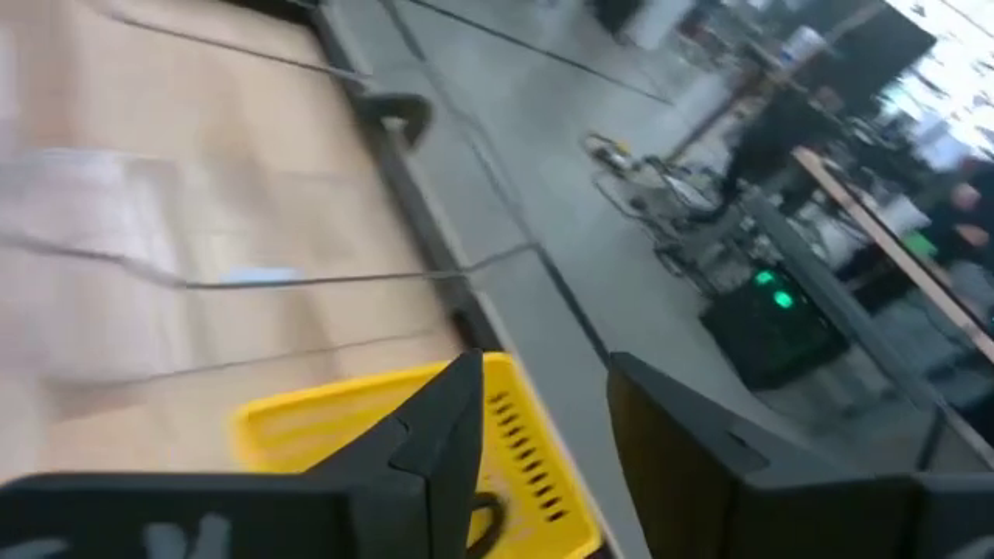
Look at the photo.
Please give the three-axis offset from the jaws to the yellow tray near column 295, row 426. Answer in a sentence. Relative to the gripper's fingertips, the yellow tray is positioned 10.0 centimeters left, 8.0 centimeters down and 8.7 centimeters forward.
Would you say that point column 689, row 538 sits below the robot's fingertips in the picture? Yes.
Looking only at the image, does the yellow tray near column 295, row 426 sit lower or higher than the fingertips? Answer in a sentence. The yellow tray near column 295, row 426 is lower in the image.
